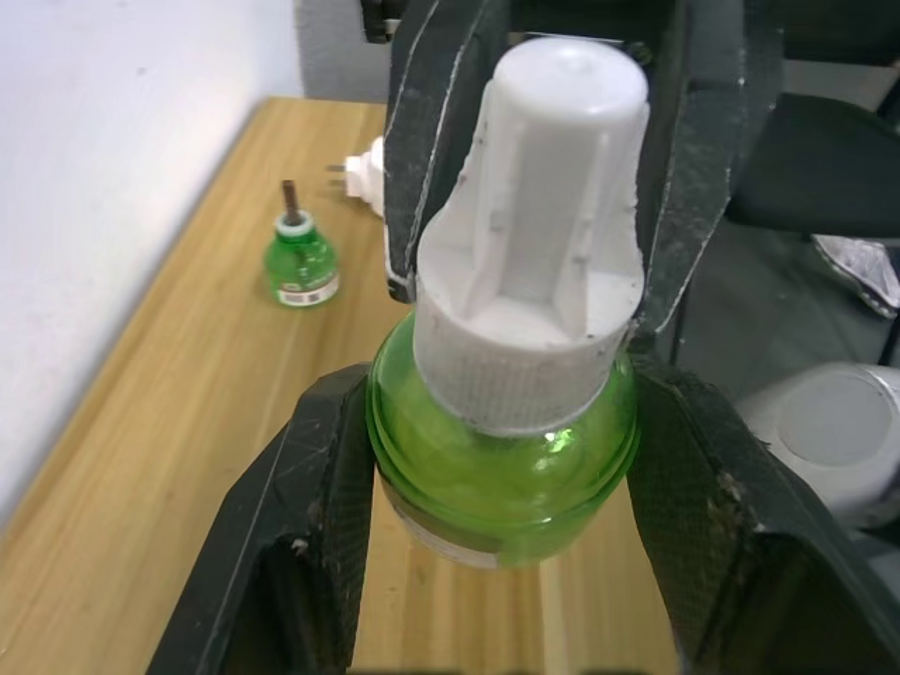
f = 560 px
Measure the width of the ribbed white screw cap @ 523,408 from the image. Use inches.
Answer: 0.9 inches
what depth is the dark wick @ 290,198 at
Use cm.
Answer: 30.8 centimetres
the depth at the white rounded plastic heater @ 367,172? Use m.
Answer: 0.404 metres
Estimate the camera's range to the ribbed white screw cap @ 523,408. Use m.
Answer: 0.065 metres
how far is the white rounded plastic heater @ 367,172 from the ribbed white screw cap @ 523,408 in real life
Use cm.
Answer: 36.7 centimetres
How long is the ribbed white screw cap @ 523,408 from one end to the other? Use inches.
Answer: 1.7 inches
